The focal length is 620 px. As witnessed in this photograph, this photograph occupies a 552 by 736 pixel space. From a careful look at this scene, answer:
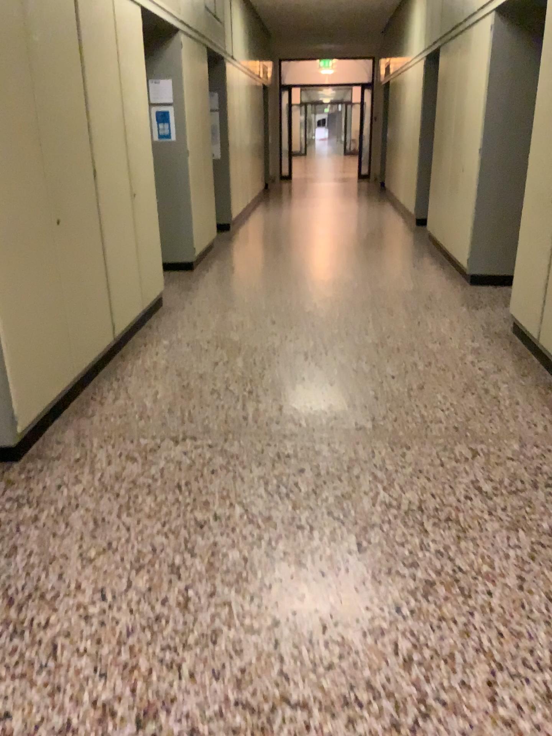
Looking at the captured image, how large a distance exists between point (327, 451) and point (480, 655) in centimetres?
123

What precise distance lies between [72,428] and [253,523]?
1.21 m

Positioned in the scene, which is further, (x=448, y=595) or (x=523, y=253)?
(x=523, y=253)

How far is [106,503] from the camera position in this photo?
96.6 inches

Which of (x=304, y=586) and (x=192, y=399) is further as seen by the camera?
(x=192, y=399)

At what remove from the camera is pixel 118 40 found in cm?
376

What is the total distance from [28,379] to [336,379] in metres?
1.72

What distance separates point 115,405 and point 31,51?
1719 millimetres

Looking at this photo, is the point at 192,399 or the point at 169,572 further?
the point at 192,399

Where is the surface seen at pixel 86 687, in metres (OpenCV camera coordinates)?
(-0.50, 0.87, 1.65)

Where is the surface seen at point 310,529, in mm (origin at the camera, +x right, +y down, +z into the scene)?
(132, 626, 2283)

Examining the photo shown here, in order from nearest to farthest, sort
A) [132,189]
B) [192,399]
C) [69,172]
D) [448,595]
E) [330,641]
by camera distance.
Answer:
[330,641], [448,595], [69,172], [192,399], [132,189]

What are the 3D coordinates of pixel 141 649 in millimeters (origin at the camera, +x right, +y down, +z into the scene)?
(-383, 828, 1762)

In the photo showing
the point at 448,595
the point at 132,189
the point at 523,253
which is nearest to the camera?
the point at 448,595

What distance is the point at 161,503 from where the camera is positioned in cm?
245

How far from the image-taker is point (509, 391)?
11.2 ft

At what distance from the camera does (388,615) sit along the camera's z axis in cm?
187

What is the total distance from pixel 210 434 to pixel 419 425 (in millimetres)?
1038

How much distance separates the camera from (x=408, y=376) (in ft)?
12.0

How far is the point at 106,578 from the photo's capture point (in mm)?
2043

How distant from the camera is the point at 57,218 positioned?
297cm

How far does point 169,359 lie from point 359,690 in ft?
8.71

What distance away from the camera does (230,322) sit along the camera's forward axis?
15.4 ft
